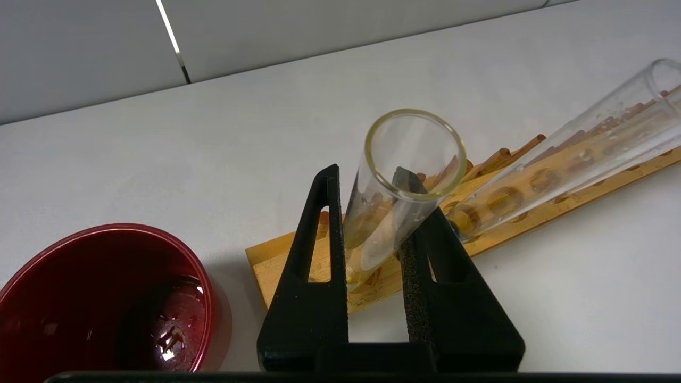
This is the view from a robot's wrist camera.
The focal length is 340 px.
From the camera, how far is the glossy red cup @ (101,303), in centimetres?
18 centimetres from the camera.

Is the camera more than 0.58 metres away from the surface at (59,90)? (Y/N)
N

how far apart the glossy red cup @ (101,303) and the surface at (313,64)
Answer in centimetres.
About 24 centimetres, straight-line.

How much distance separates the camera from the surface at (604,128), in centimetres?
The camera is 9 centimetres from the surface at (604,128).

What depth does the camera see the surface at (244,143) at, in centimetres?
Maybe 27 centimetres.

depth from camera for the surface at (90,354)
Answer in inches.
The depth is 7 inches.

